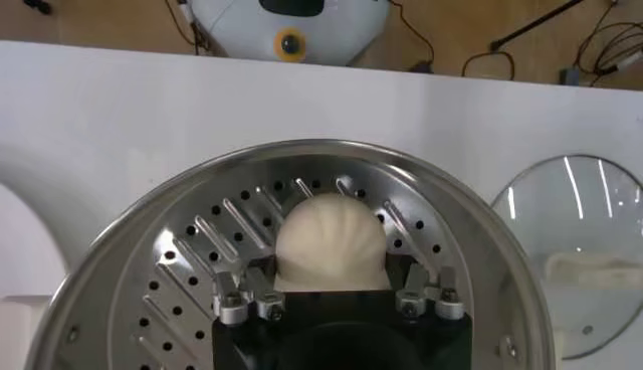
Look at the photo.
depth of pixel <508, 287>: 9 inches.
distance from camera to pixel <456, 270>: 11 inches.
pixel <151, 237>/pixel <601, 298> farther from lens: Pixel <601, 298>.
